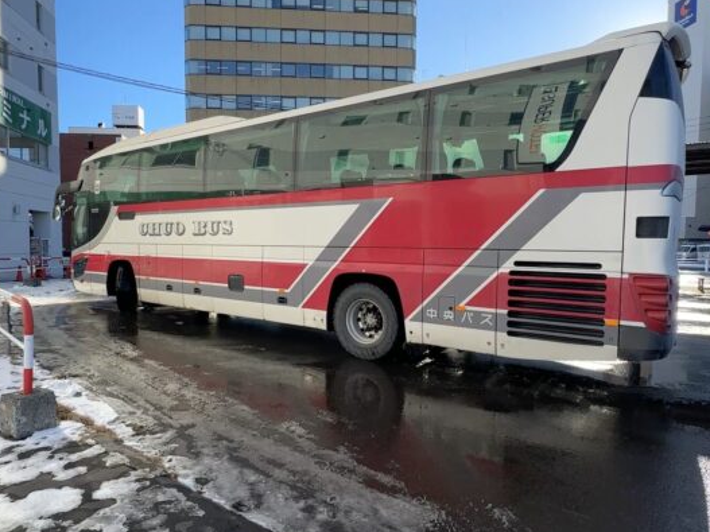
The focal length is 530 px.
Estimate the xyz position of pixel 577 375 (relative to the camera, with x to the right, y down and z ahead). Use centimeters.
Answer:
(287, 142, 696)

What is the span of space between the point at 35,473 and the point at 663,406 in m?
5.93

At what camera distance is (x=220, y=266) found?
9.28 meters

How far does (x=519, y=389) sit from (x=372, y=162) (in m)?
3.47

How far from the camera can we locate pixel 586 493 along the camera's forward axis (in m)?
3.71

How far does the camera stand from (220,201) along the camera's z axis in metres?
9.17

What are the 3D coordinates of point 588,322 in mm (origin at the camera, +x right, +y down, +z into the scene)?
(2429, 593, 5616)

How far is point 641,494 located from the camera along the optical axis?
146 inches

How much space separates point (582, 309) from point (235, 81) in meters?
47.8

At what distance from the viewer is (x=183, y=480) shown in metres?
3.70

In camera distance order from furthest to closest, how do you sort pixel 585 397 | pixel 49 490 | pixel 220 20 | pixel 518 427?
pixel 220 20 > pixel 585 397 > pixel 518 427 > pixel 49 490

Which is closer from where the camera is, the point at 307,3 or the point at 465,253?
the point at 465,253

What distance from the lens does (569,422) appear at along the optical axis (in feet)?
17.0

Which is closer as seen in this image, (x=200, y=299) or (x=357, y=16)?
(x=200, y=299)

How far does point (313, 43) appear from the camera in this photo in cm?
4896

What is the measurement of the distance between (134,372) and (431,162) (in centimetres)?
471

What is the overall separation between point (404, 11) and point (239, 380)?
167ft

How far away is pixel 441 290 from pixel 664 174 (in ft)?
8.69

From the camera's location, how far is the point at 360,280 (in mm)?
7534

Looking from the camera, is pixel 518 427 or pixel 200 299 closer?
pixel 518 427

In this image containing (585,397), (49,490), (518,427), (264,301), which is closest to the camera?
(49,490)

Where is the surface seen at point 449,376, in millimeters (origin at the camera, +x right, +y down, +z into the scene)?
(1203, 1421, 6808)

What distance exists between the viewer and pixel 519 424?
200 inches
